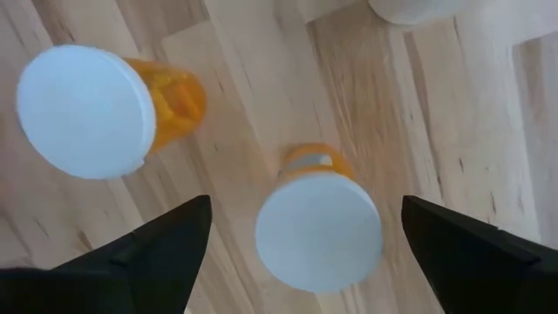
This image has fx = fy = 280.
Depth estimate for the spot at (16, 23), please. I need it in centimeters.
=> 15.2 centimetres
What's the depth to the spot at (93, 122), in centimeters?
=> 9.2 centimetres
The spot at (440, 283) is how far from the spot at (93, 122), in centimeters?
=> 12.0 centimetres
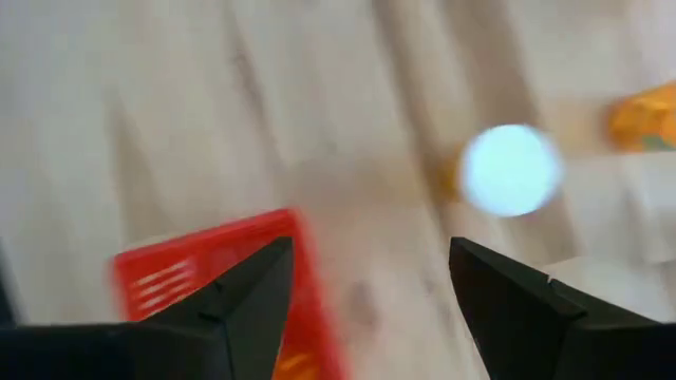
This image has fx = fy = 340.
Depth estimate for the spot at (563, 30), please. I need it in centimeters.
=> 22.3 centimetres
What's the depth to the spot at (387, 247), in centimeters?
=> 23.5 centimetres
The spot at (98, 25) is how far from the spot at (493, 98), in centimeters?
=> 28.3 centimetres
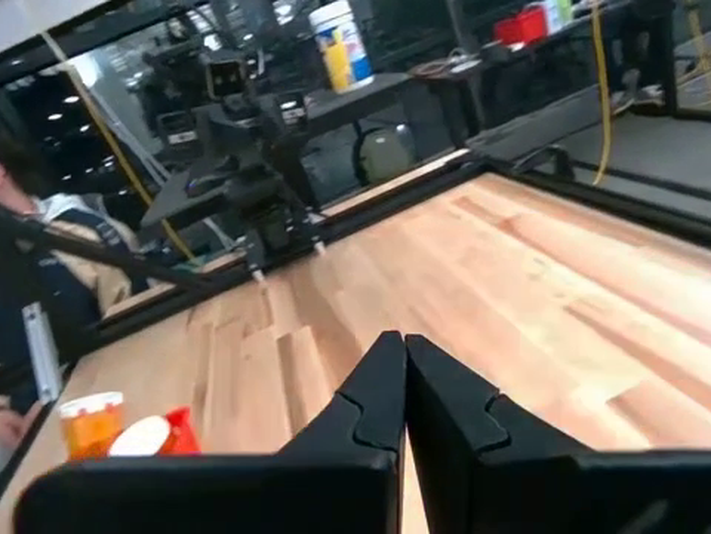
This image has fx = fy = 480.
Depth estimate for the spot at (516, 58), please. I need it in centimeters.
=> 249.0 centimetres
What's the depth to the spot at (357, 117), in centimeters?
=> 129.4 centimetres
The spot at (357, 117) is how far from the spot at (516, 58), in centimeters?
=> 161.2 centimetres
